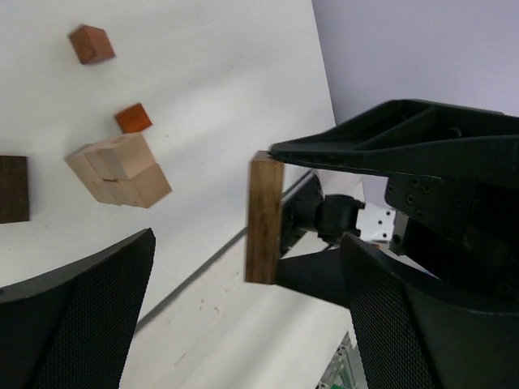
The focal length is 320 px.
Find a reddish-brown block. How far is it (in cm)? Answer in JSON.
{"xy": [132, 119], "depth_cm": 36.6}
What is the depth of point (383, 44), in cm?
63.9
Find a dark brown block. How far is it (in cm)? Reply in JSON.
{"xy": [13, 166], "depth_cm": 27.7}
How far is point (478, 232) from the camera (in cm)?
14.1
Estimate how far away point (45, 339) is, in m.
0.07
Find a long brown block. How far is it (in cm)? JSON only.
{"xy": [265, 170], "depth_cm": 13.6}
